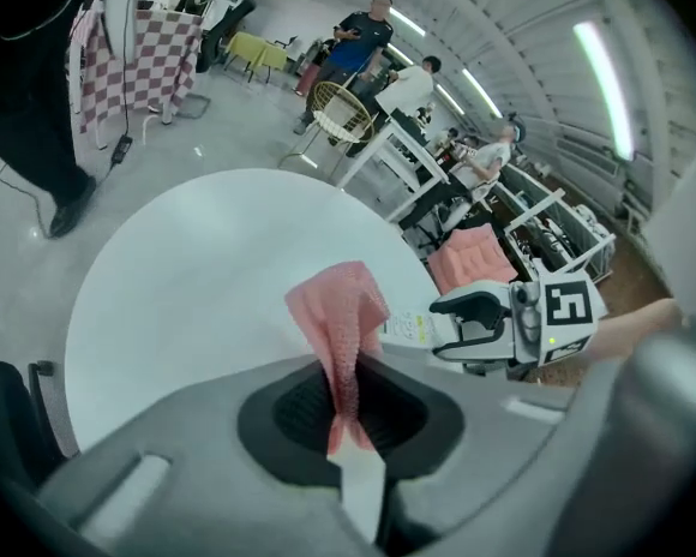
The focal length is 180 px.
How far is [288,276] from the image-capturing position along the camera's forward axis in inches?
6.62

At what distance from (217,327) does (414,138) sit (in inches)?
58.68

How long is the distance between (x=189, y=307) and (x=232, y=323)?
3.3cm

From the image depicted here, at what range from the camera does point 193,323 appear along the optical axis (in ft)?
0.336

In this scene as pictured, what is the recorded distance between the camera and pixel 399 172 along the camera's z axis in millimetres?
1253

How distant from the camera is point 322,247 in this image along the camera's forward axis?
213 millimetres

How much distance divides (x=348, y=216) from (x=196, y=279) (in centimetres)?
22.3

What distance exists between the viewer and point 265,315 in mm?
140

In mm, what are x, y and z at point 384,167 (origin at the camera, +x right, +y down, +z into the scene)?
(678, -2018, 2927)

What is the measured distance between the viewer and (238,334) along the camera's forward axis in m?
0.120

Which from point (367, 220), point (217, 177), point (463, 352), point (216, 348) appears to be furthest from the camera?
point (367, 220)

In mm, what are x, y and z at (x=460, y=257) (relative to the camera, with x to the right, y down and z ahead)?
(1091, -190, 1597)

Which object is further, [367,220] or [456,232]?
[456,232]

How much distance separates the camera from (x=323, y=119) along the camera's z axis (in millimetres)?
1027

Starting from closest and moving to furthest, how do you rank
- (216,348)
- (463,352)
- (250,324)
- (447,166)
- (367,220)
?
(216,348), (250,324), (463,352), (367,220), (447,166)

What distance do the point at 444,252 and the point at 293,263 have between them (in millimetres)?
1572

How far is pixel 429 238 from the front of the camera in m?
2.494

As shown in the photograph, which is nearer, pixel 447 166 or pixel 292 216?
pixel 292 216

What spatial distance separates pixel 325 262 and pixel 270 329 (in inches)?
3.87

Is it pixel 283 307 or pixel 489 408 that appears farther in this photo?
pixel 283 307

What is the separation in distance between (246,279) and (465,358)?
0.814 ft

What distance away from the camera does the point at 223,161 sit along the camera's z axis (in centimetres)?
96.5

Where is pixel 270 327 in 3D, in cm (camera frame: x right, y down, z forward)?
(-6.2, 4.0, 13.9)
